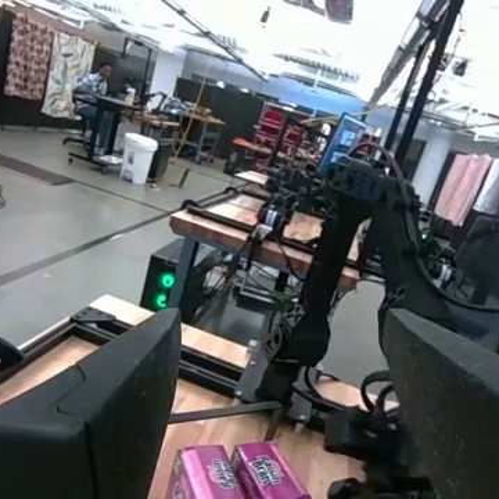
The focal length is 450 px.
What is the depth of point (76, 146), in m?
6.758
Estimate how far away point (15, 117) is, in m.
5.962
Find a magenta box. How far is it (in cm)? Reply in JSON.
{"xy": [262, 469], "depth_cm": 37.4}
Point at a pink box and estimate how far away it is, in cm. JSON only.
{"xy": [204, 477], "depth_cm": 34.6}
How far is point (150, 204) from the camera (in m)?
5.186
